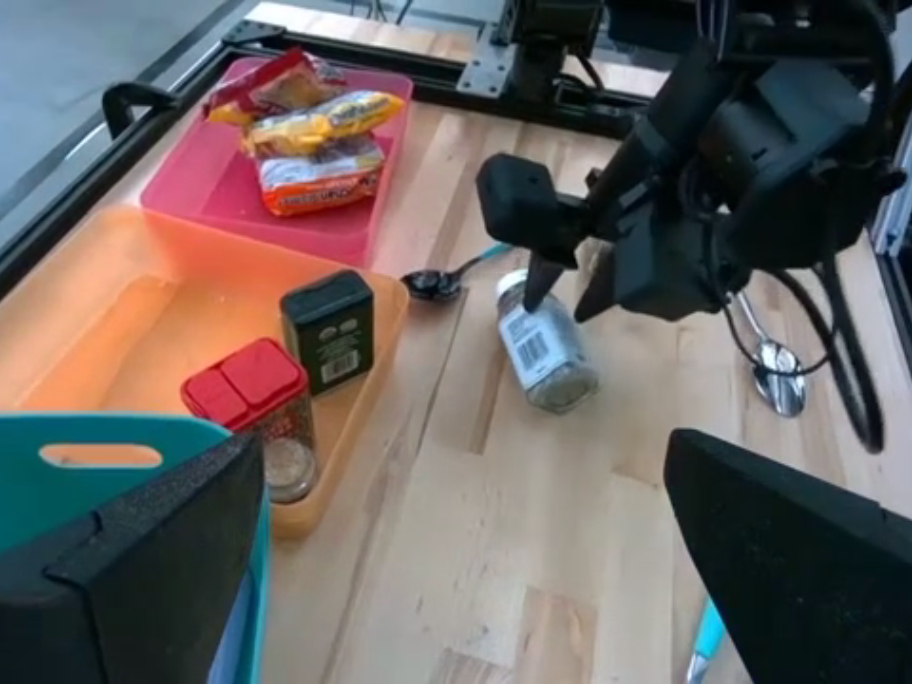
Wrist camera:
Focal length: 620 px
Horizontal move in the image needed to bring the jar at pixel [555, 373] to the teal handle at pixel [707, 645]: right.
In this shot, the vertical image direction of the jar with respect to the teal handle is up.
